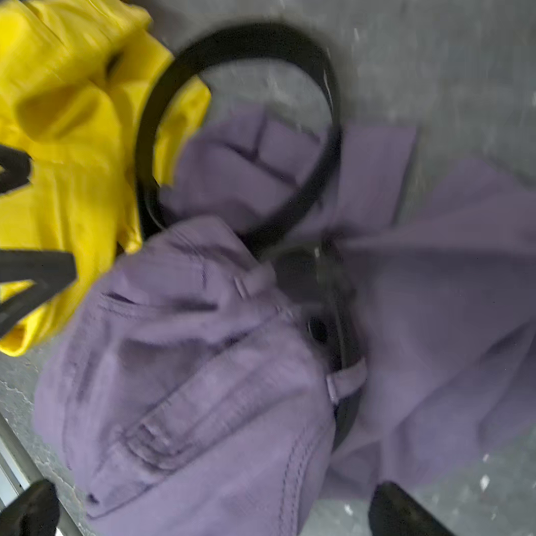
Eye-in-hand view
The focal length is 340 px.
left/right distance from the fingertips to the yellow cloth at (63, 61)
Report lengths in cm. -> About 14.8 cm left.
how much distance between gripper fingers and the strap at (252, 40)
Report lengths in cm. -> About 38.4 cm.
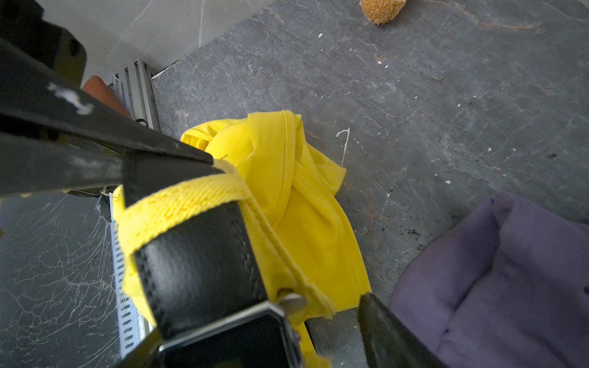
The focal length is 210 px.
left/right distance from the fingertips to the cloth at (489, 298)
Report lengths in cm. -> About 22.2 cm right.
how much distance between gripper fingers and the strap at (197, 266)
Report lengths in cm. -> About 4.8 cm.
